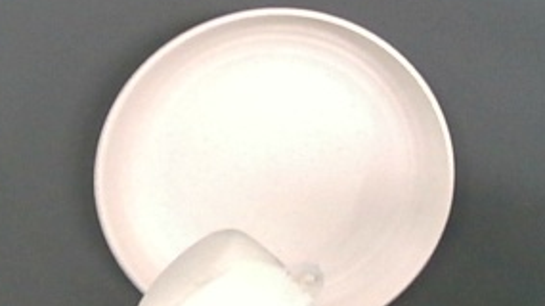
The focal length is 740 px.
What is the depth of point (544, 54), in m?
0.413
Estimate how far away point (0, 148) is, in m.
0.424
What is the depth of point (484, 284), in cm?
46.0
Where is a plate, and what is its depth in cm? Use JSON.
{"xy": [278, 125], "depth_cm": 41.6}
